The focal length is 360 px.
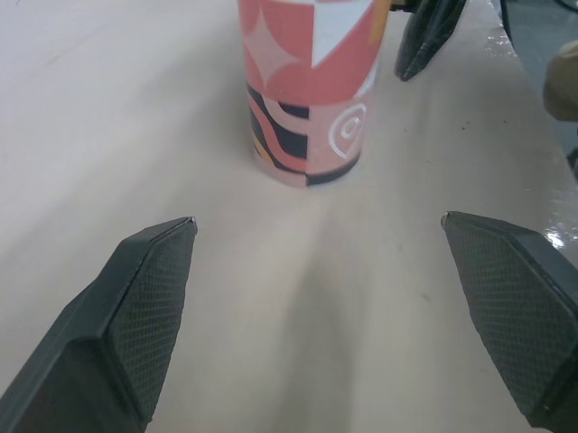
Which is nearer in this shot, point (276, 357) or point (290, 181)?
point (276, 357)

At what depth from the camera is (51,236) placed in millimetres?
180

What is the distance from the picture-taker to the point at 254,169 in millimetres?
206

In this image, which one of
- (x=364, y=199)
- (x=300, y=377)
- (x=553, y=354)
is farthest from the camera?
(x=364, y=199)

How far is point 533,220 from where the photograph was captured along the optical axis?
0.608 ft

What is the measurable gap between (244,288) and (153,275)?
88mm

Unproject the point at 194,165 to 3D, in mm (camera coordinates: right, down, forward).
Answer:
(-56, -28, 208)

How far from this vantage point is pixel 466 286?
8.9 cm

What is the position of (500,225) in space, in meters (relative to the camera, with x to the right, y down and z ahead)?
(0.047, 0.002, 0.079)

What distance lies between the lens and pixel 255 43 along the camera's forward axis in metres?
0.149

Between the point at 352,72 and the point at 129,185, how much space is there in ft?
0.436

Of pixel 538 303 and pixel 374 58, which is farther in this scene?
pixel 374 58

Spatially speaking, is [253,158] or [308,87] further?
[253,158]

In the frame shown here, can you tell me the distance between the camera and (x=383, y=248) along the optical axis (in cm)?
17.4

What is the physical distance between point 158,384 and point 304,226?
119 millimetres

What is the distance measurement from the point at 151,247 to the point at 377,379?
10.2 cm

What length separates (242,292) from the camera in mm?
155

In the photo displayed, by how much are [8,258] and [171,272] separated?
145mm

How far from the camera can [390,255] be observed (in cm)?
17.1

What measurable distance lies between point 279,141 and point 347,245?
61 mm

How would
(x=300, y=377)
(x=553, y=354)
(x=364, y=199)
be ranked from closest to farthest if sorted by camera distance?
(x=553, y=354) → (x=300, y=377) → (x=364, y=199)

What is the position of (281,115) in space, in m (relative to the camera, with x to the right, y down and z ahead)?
(-0.005, -0.046, 0.166)

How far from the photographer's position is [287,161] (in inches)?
7.23
